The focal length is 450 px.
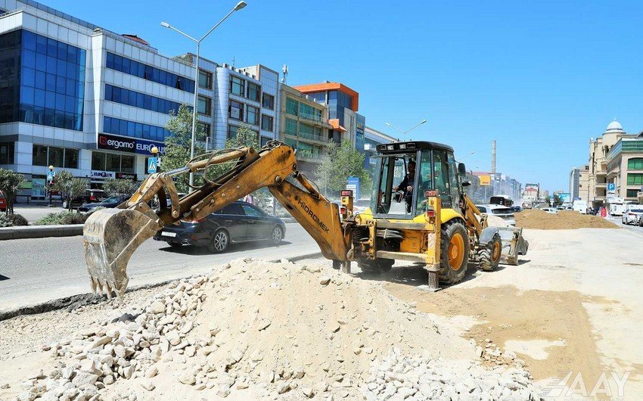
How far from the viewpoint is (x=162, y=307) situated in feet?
16.5

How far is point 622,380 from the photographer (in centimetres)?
445

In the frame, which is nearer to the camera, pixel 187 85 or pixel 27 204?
pixel 27 204

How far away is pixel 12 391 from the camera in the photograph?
385 cm

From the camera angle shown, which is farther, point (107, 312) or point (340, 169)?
point (340, 169)

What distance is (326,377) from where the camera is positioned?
4.16 meters

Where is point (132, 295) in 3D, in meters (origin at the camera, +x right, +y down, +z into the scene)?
(-3.13, 1.57, 7.40)

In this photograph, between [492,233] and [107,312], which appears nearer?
[107,312]

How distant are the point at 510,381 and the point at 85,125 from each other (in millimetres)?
43753

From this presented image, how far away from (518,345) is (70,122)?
42820 mm

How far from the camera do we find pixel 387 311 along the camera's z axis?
17.4ft

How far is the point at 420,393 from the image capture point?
377cm

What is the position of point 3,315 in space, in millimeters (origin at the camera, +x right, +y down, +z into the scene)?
(-4262, 1545, 5996)

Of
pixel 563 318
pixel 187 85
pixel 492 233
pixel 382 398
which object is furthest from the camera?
pixel 187 85

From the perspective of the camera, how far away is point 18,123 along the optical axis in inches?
1423

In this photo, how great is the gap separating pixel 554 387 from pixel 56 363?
474 centimetres

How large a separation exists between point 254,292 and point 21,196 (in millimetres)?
38751

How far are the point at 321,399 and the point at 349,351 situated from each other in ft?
2.46

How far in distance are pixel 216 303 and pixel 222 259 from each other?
6987mm

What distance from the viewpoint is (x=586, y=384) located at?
171 inches

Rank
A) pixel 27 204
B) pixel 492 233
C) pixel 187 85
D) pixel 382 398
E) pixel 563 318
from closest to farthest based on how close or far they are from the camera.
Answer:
pixel 382 398 < pixel 563 318 < pixel 492 233 < pixel 27 204 < pixel 187 85

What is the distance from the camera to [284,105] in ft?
201

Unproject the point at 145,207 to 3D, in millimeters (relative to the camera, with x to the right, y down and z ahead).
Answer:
(-1992, 81, 5070)
